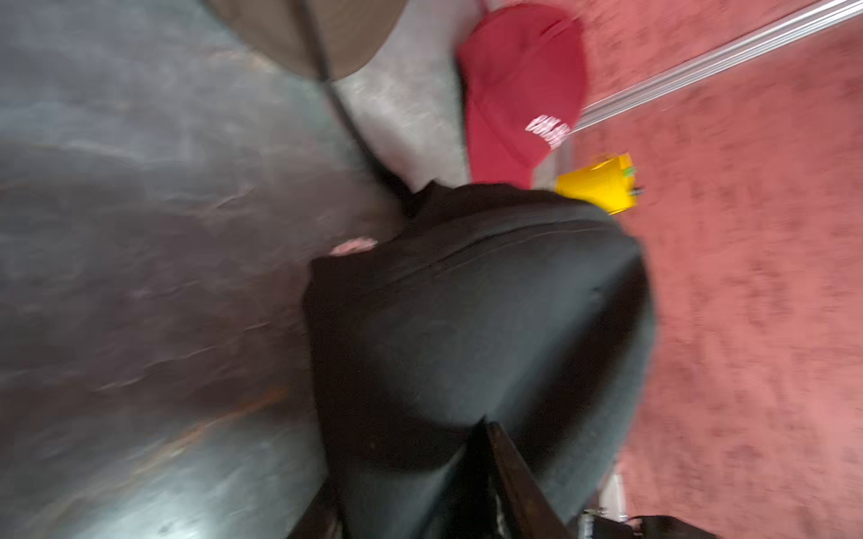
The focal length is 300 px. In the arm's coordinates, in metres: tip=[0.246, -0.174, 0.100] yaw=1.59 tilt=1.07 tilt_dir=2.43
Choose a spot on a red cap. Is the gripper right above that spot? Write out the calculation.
Red cap: at (522, 51)
Where the gripper would land: (428, 438)
Offset right in the picture ≈ 0.166 m
Offset up in the picture ≈ 0.292 m
Picture right, in the arm's axes = (cos(yaw), sin(yaw)) = (cos(1.59), sin(1.59)) = (-0.019, 1.000)
Picture up, in the arm's axes = (-sin(yaw), cos(yaw)) = (-1.000, -0.019)
Move = offset right × picture right + offset up × picture up = 0.166 × (-0.019, 1.000) + 0.292 × (-1.000, -0.019) = (-0.295, 0.160) m
Target = tip + move = (0.246, -0.174) + (-0.295, 0.160) = (-0.049, -0.014) m
Distance to move = √((-0.295)² + 0.160²) = 0.336 m
Lined up (within 0.02 m)? 0.336 ≥ 0.02, so no
